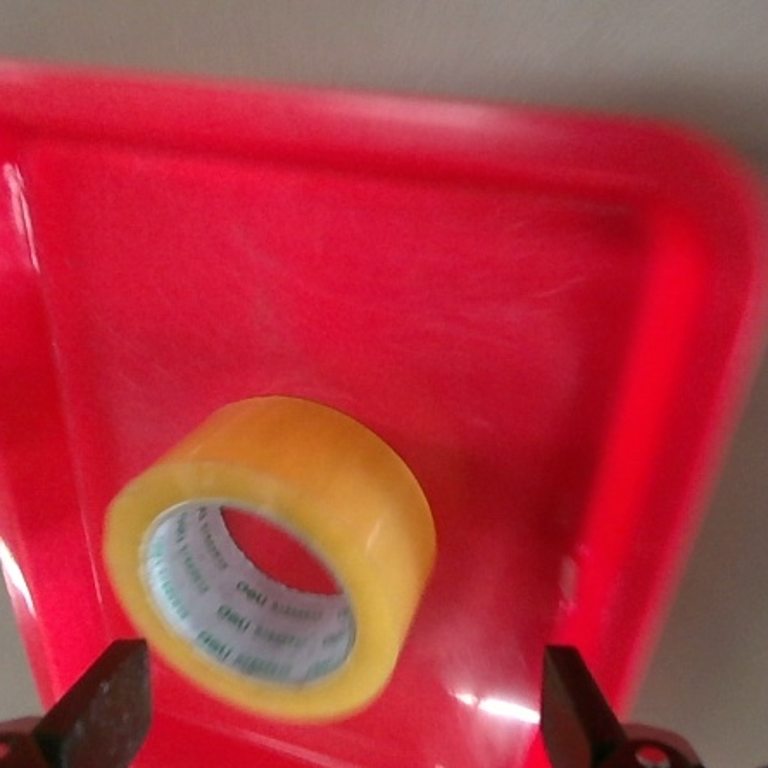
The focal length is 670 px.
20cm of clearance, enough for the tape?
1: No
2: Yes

2

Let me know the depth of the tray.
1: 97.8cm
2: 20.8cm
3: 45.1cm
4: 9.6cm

2

